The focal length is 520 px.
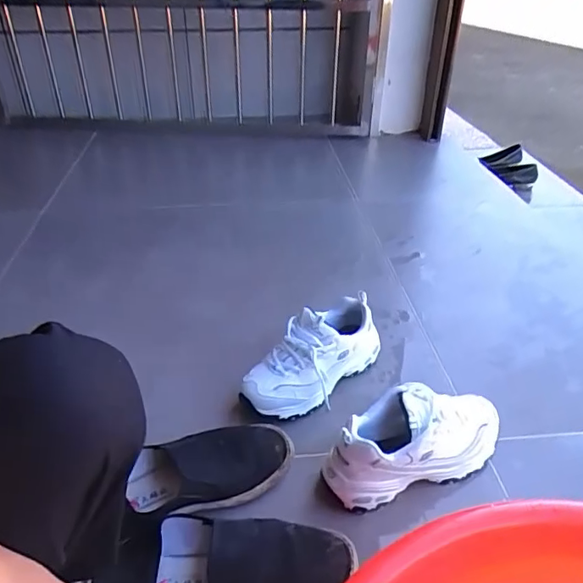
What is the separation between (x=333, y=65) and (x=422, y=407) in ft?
5.172

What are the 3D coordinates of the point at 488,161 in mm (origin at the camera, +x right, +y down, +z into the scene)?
(708, -468, 1863)

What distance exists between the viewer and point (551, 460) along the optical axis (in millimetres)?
699

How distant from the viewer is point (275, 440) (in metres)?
0.663

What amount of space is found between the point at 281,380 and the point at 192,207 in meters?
0.793

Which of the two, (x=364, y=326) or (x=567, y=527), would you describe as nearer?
(x=567, y=527)

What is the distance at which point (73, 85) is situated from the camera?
1.576m

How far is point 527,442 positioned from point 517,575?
301mm

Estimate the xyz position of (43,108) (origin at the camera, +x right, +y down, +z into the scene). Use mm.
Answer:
(-784, -580, 1638)

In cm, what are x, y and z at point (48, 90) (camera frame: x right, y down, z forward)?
(-74.8, -62.0, 159.6)

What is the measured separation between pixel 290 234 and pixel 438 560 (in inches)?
34.52

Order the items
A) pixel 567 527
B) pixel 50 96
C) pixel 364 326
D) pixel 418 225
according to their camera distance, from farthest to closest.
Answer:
pixel 50 96
pixel 418 225
pixel 364 326
pixel 567 527

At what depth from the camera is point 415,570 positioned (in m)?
0.428

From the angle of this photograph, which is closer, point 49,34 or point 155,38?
point 49,34

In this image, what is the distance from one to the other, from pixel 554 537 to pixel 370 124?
4.890ft

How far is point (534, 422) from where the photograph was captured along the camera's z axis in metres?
0.777

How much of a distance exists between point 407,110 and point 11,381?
204.5 cm

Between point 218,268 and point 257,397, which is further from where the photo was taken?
point 218,268

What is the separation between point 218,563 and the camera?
52.0cm

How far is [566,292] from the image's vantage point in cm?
102.1

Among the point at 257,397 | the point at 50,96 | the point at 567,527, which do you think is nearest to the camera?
the point at 567,527

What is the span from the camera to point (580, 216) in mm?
1382

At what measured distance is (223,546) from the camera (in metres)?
0.531
